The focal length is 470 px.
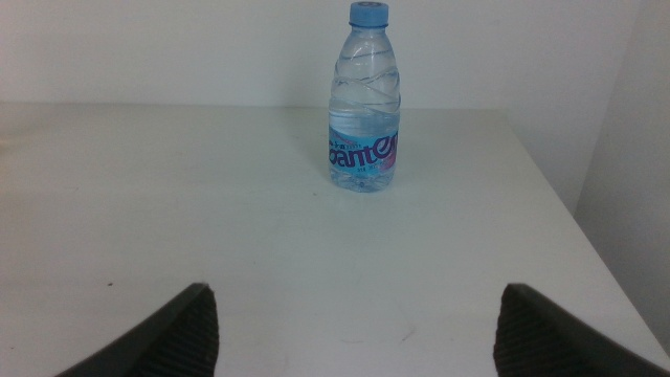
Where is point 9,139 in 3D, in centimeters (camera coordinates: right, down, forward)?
(-37.7, -5.6, 55.0)

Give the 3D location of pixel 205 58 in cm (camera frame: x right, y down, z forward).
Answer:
(-16.8, -16.9, 61.7)

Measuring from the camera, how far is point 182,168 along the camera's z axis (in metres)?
0.501

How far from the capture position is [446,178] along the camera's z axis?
1.593 feet

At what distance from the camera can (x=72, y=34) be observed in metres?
0.604

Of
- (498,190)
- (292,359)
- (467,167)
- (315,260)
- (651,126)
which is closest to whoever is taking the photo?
(292,359)

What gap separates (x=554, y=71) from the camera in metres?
0.614

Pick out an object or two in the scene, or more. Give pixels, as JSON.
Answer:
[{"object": "water bottle", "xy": [364, 105]}]

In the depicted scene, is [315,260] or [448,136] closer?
[315,260]

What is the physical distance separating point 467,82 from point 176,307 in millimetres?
587

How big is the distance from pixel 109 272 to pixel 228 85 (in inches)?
13.50

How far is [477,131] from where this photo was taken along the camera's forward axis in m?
0.590

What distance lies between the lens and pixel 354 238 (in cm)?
39.8

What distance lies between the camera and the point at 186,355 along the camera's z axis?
97mm

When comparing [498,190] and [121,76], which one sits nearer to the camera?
[498,190]

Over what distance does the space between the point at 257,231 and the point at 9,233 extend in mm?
207

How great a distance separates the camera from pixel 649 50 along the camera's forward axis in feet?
1.803

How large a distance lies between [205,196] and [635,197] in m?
0.505
